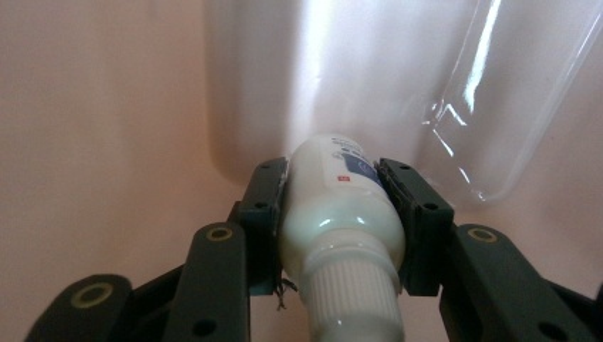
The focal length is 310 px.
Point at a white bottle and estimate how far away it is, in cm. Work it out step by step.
Pixel: (342, 232)
Edges: (279, 237), (403, 237)
Size in pixels = 403 - 279 = 124 px
Real size ≈ 3.0 cm
Depth = focal length * real size / size in pixels = 310 * 3.0 / 124 = 7.5 cm
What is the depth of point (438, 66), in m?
0.119
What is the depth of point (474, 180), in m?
0.141
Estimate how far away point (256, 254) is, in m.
0.077
